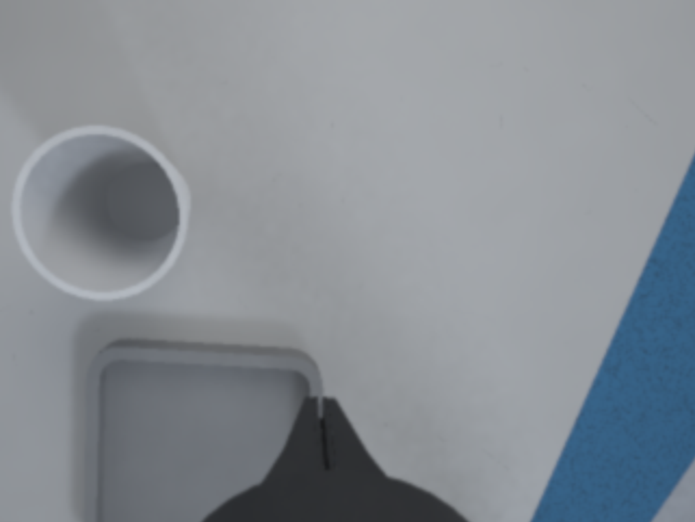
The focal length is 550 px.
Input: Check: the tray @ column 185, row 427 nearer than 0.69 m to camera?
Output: Yes
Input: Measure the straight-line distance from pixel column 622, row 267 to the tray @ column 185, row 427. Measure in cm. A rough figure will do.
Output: About 26 cm.
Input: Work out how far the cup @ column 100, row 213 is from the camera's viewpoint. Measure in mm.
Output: The depth is 266 mm.
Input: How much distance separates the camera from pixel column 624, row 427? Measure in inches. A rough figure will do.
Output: Somewhere near 14 in.
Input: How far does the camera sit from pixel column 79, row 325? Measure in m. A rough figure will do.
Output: Close to 0.29 m.
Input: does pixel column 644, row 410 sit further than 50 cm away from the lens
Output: No
